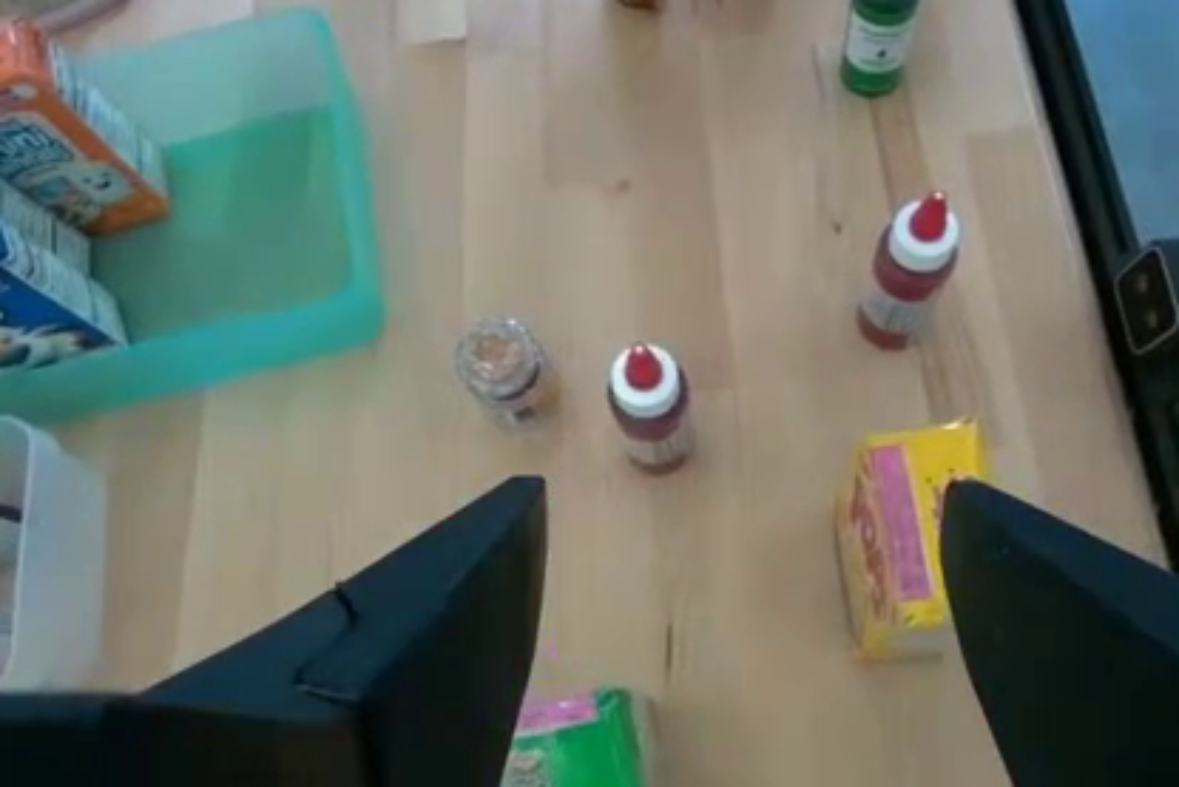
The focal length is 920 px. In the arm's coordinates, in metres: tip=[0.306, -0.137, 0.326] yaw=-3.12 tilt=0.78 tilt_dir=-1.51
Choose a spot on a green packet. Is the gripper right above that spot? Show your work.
Green packet: pixel (572, 762)
Going straight down, the gripper lands at: (716, 713)
Offset right in the picture ≈ -0.048 m
Offset up in the picture ≈ -0.023 m
Picture right, in the arm's axes = (cos(yaw), sin(yaw)) = (cos(-3.12), sin(-3.12)) = (-1.000, -0.022)
Picture up, in the arm's axes = (-sin(yaw), cos(yaw)) = (0.022, -1.000)
Move = offset right × picture right + offset up × picture up = -0.048 × (-1.000, -0.022) + (-0.023) × (0.022, -1.000) = (0.047, 0.024) m
Goal = tip + move = (0.306, -0.137) + (0.047, 0.024) = (0.353, -0.113) m
Length of the move = √(0.047² + 0.024²) = 0.053 m
Lined up (within 0.02 m)? 0.053 ≥ 0.02, so no
